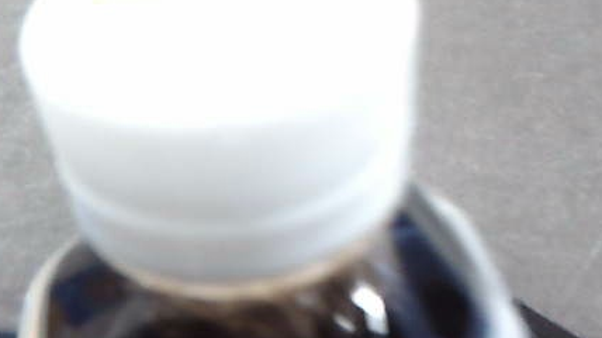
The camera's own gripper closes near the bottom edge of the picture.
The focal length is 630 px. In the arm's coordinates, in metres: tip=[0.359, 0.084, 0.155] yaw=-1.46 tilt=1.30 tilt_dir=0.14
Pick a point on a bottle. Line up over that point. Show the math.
Bottle: at (227, 117)
Where the gripper would land: (311, 323)
Offset right in the image ≈ -0.011 m
Offset up in the image ≈ 0.017 m
Image right, in the arm's axes = (cos(yaw), sin(yaw)) = (cos(-1.46), sin(-1.46)) = (0.111, -0.994)
Image up, in the arm's axes = (-sin(yaw), cos(yaw)) = (0.994, 0.111)
Move = offset right × image right + offset up × image up = -0.011 × (0.111, -0.994) + 0.017 × (0.994, 0.111) = (0.016, 0.013) m
Goal = tip + move = (0.359, 0.084) + (0.016, 0.013) = (0.375, 0.097) m
Distance to move = √(0.016² + 0.013²) = 0.021 m
Lined up already (within 0.02 m)? 0.021 ≥ 0.02, so no
